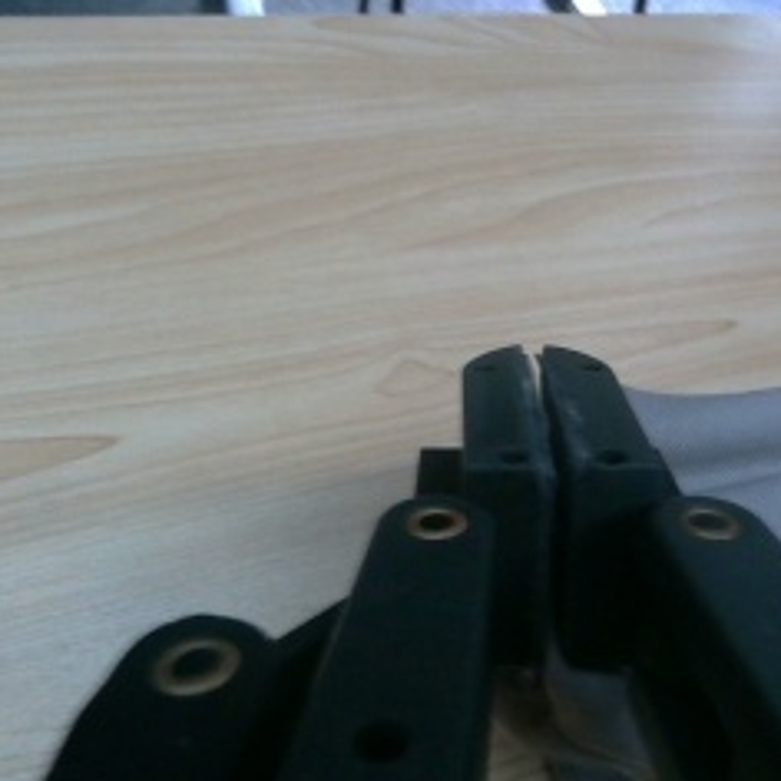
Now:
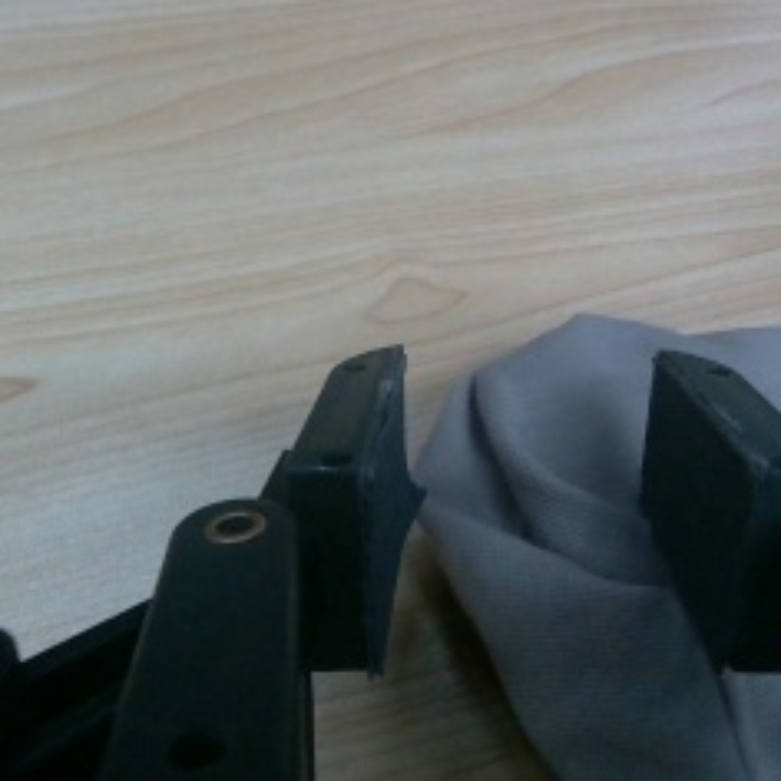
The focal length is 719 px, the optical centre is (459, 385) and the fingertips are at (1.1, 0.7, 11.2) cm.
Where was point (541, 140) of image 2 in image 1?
[511, 253]
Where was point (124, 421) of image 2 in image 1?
[189, 470]
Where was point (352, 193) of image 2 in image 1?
[363, 293]
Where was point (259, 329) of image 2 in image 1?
[292, 399]
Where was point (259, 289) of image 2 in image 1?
[292, 368]
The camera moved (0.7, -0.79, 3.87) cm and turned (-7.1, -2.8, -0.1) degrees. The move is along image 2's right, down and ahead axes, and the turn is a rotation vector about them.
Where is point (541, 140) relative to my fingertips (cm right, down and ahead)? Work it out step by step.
In image 1: (511, 253)
Lens distortion: small
With the camera's turn undone = (511, 253) rotated by (7.1, 2.8, 0.1) degrees = (549, 157)
Parallax in y = 157 - 140 = 17 px
Pixels from centre = 157 - 385 = -228 px
Depth = (focal length * move down - pixels from centre * move ahead) / parallax = (719 * (-0.79) - (-228) * 3.87) / 17 = (-568.01 - (-882.36)) / 17 = 314.35 / 17 = 18.5 cm
Right of the camera = (x - centre x) * depth / focal length = (541 - 459) * 18.5 / 719 = 2.1 cm
Down from the camera = (y - centre y) * depth / focal length = (140 - 385) * 18.5 / 719 = -6.3 cm
Offset = (right, down, depth) - fingertips = (2.1, -6.3, 18.5) - (1.1, 0.7, 11.2) = (1.0, -7.0, 7.3) cm
Between the fingers? no
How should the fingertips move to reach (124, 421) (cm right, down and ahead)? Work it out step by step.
In image 1: (189, 470)
Lens distortion: small
With the camera's turn undone = (189, 470) rotated by (7.1, 2.8, 0.1) degrees = (230, 379)
Parallax in x = 230 - 124 = 106 px
Pixels from centre = 230 - 459 = -229 px
Depth = (focal length * move right - pixels from centre * move ahead) / parallax = (719 * 0.7 - (-229) * 3.87) / 106 = (503.3 - (-886.23)) / 106 = 1389.53 / 106 = 13.1 cm
Right of the camera = (x - centre x) * depth / focal length = (124 - 459) * 13.1 / 719 = -6.1 cm
Down from the camera = (y - centre y) * depth / focal length = (421 - 385) * 13.1 / 719 = 0.7 cm
Offset = (right, down, depth) - fingertips = (-6.1, 0.7, 13.1) - (1.1, 0.7, 11.2) = (-7.2, 0.0, 1.9) cm
Between the fingers? no
